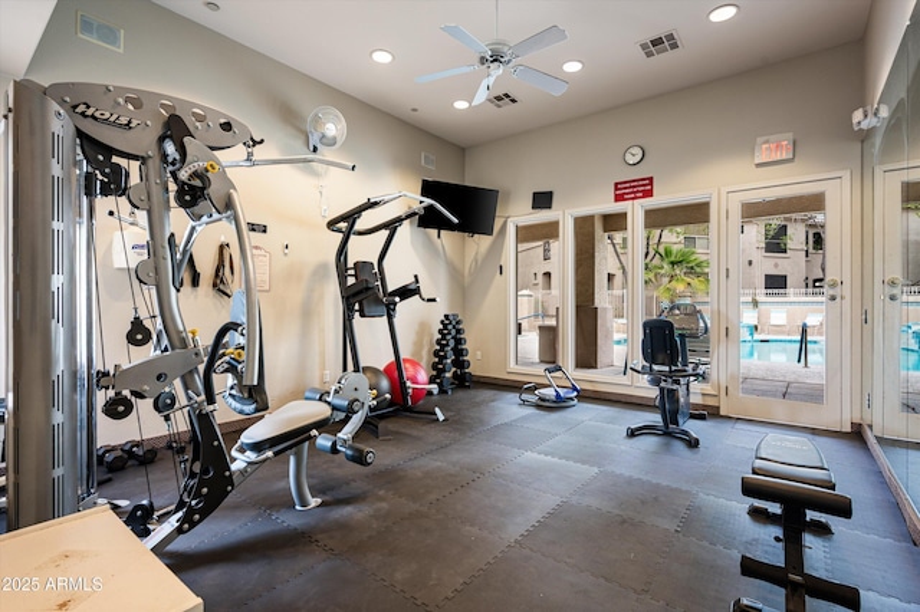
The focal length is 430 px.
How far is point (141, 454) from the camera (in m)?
3.340
